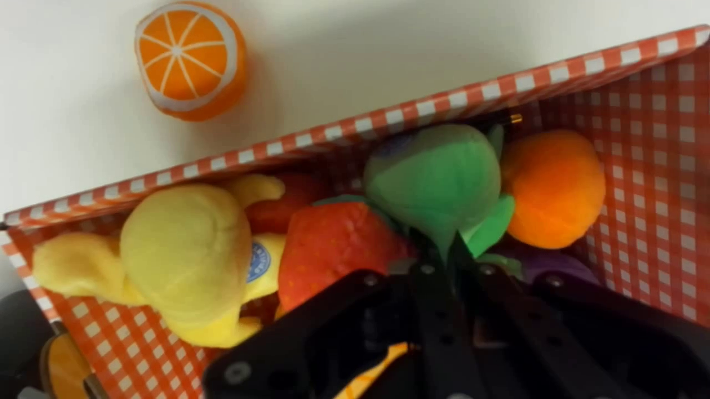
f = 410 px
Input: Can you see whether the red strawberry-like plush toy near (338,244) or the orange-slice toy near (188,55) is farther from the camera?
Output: The orange-slice toy.
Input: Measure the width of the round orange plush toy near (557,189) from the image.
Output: 42 mm.
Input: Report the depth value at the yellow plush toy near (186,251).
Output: 144 mm.
